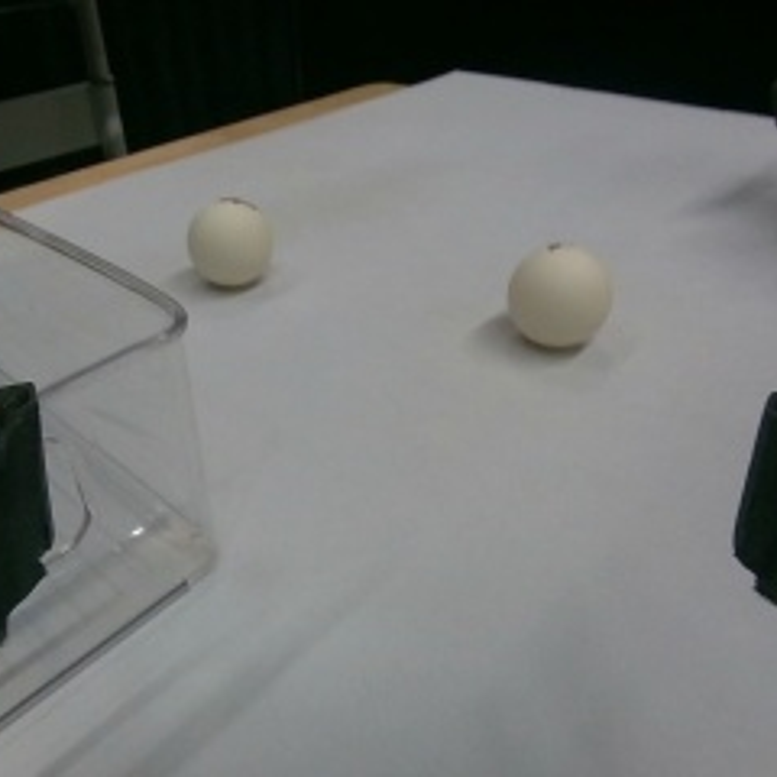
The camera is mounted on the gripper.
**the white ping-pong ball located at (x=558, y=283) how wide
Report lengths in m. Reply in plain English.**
A gripper closing on the white ping-pong ball located at (x=558, y=283) needs an opening of about 0.037 m.

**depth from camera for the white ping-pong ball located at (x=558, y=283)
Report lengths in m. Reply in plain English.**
The image puts the white ping-pong ball located at (x=558, y=283) at a depth of 0.260 m.

